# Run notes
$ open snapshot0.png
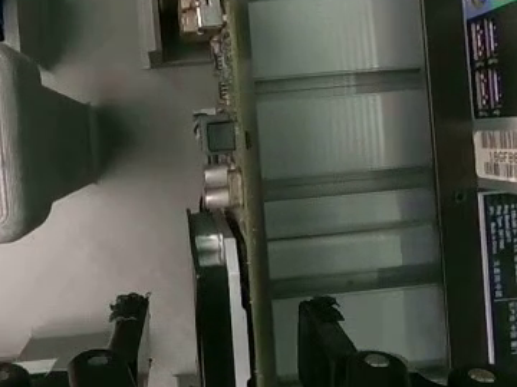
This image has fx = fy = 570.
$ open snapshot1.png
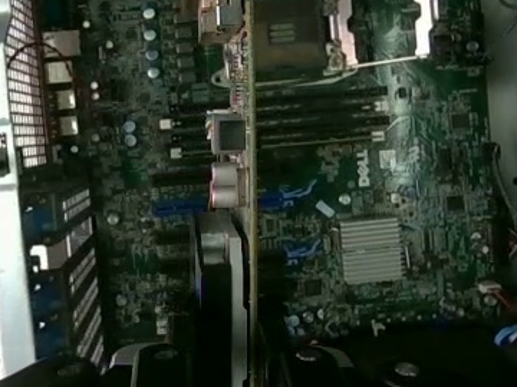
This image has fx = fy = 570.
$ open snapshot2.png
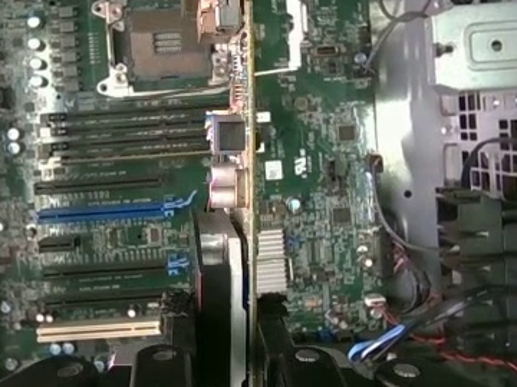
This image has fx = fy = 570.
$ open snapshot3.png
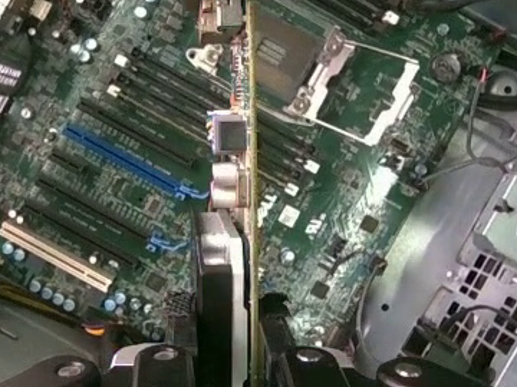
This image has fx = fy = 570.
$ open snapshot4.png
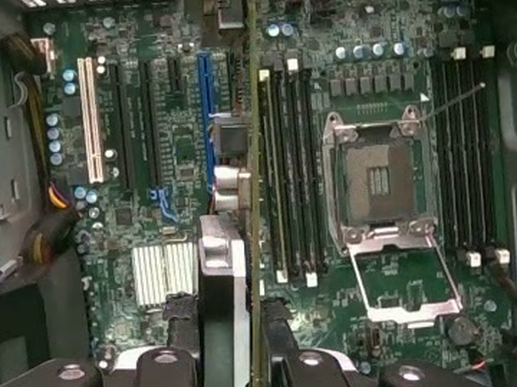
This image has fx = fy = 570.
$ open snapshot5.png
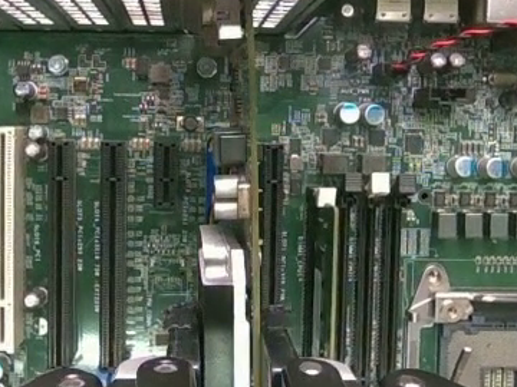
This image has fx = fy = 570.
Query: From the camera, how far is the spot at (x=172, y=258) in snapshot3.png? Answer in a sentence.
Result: The camera depth at the spot at (x=172, y=258) in snapshot3.png is 0.402 metres.
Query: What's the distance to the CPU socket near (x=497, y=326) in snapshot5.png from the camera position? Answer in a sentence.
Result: In camera coordinates, the CPU socket near (x=497, y=326) in snapshot5.png has a depth of 0.242 metres.
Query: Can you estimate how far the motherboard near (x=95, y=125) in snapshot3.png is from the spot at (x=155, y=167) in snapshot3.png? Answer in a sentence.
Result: The 3D distance between the spot at (x=155, y=167) in snapshot3.png and the motherboard near (x=95, y=125) in snapshot3.png comes to 0.052 metres.
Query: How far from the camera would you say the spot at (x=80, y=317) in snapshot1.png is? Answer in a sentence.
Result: The z-distance from the camera to the spot at (x=80, y=317) in snapshot1.png is 0.328 metres.
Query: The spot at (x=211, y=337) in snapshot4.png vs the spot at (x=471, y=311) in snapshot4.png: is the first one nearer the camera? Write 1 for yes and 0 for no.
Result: 1
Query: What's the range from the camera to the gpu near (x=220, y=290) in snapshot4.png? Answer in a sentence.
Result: The camera sees the gpu near (x=220, y=290) in snapshot4.png at a depth of 0.140 metres.
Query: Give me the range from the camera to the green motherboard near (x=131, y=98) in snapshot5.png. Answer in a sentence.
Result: Relative to the camera, the green motherboard near (x=131, y=98) in snapshot5.png sits at a depth of 0.217 metres.
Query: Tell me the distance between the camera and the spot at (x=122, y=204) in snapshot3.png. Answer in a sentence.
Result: The spot at (x=122, y=204) in snapshot3.png is at a depth of 0.395 metres.
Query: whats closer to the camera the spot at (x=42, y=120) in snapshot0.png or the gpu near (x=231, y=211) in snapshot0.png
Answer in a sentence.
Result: Between the spot at (x=42, y=120) in snapshot0.png and the gpu near (x=231, y=211) in snapshot0.png, the lens is nearest to the spot at (x=42, y=120) in snapshot0.png.
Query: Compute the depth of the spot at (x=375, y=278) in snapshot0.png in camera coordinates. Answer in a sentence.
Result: The depth of the spot at (x=375, y=278) in snapshot0.png is 0.237 metres.
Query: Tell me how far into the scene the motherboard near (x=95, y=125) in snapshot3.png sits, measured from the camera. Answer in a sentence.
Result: The range from the camera to the motherboard near (x=95, y=125) in snapshot3.png is 0.385 metres.
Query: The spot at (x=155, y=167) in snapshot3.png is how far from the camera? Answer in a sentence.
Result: From the lens, the spot at (x=155, y=167) in snapshot3.png is about 0.393 metres away.
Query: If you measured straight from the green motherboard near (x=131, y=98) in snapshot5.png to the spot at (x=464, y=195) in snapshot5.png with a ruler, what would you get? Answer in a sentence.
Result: The spot at (x=464, y=195) in snapshot5.png lies at a distance from the green motherboard near (x=131, y=98) in snapshot5.png of about 0.138 metres.
